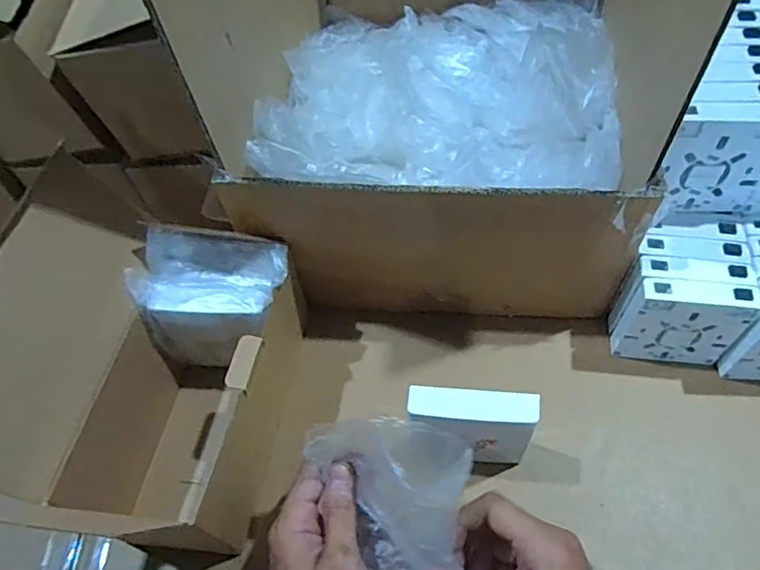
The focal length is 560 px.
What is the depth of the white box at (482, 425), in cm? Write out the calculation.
Edge pixels: (406, 410), (539, 420)
Real size ≈ 9.6 cm
Apparent size = √((539 - 406)² + (420 - 410)²) = 133 px
Depth = focal length · real size / apparent size = 560 · 9.6 / 133 = 40.4 cm
